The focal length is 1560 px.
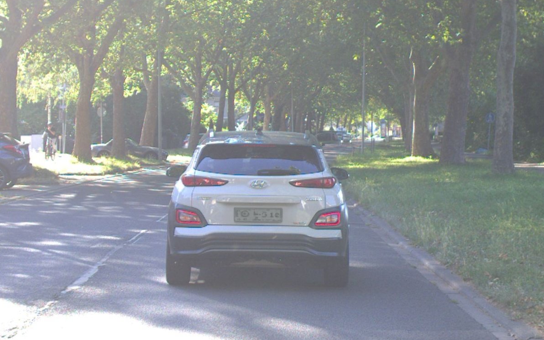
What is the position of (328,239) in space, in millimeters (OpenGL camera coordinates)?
(521, -638, -14515)

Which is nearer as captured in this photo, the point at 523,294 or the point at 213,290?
the point at 523,294

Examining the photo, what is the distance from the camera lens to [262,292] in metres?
15.2

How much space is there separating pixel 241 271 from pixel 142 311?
5.43ft

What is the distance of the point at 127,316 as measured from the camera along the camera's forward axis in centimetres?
1321

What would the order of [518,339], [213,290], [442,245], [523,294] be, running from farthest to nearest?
[442,245] → [213,290] → [523,294] → [518,339]

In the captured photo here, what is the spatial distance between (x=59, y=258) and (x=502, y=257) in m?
5.40

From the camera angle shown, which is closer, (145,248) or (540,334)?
(540,334)

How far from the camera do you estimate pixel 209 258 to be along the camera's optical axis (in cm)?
1457

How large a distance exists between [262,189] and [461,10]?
47908mm

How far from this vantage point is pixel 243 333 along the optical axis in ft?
39.6

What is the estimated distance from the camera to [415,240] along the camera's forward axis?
22529mm

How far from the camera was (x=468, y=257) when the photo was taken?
60.2 feet

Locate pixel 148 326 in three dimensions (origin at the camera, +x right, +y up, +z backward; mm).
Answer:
(-985, -1239, -12491)

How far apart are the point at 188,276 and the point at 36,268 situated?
3.26 meters

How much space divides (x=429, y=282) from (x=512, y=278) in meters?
1.31

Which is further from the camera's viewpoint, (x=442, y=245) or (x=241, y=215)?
(x=442, y=245)

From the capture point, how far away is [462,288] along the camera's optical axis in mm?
16157

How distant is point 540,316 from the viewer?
12631 millimetres

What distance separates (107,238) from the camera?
2287 centimetres

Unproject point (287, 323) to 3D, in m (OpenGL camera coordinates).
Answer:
(0.13, -1.24, -12.72)

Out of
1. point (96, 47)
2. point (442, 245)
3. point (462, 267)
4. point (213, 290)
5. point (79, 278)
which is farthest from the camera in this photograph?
point (96, 47)

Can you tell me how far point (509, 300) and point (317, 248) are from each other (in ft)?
5.97
